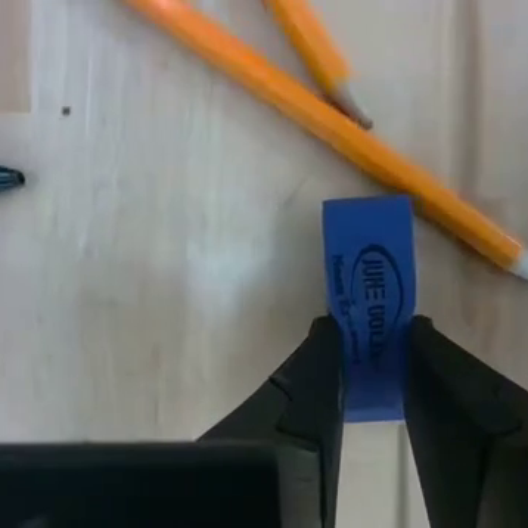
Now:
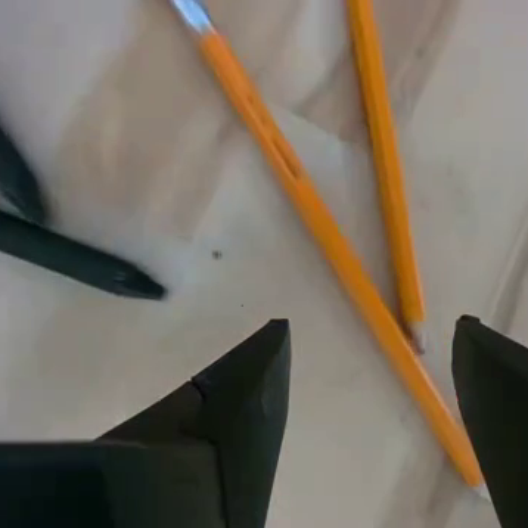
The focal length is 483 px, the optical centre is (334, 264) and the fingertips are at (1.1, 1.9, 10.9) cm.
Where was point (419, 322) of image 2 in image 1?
[347, 87]
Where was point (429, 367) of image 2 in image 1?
[390, 139]
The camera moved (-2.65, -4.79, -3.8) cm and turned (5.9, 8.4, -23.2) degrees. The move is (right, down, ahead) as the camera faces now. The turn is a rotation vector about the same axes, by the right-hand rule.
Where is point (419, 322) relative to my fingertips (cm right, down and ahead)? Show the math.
Match in image 1: (347, 87)
Lens distortion: small
Without the rotation = (347, 87) rotated by (-5.9, -8.4, 23.2) degrees = (335, 146)
Disparity in y = 146 - 322 = -176 px
Pixels from centre = 146 - 264 = -118 px
Depth = (focal length × move down - pixels from centre × move ahead) / disparity = (483 × (-4.79) - (-118) × (-3.8)) / (-176) = (-2313.57 - 448.4) / (-176) = -2761.97 / (-176) = 15.7 cm
Right of the camera = (x - centre x) × depth / focal length = (419 - 334) × 15.7 / 483 = 2.8 cm
Down from the camera = (y - centre y) × depth / focal length = (322 - 264) × 15.7 / 483 = 1.9 cm
From the fingertips = (right, down, depth) - fingertips = (2.8, 1.9, 15.7) - (1.1, 1.9, 10.9) = (1.7, 0.0, 4.8) cm
Between the fingers? no
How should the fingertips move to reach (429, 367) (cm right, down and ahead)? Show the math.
Match in image 1: (390, 139)
Lens distortion: small
Without the rotation = (390, 139) rotated by (-5.9, -8.4, 23.2) degrees = (354, 208)
Disparity in y = 208 - 367 = -159 px
Pixels from centre = 208 - 264 = -56 px
Depth = (focal length × move down - pixels from centre × move ahead) / disparity = (483 × (-4.79) - (-56) × (-3.8)) / (-159) = (-2313.57 - 212.8) / (-159) = -2526.37 / (-159) = 15.9 cm
Right of the camera = (x - centre x) × depth / focal length = (429 - 334) × 15.9 / 483 = 3.1 cm
Down from the camera = (y - centre y) × depth / focal length = (367 - 264) × 15.9 / 483 = 3.4 cm
From the fingertips = (right, down, depth) - fingertips = (3.1, 3.4, 15.9) - (1.1, 1.9, 10.9) = (2.0, 1.5, 5.0) cm
Between the fingers? no
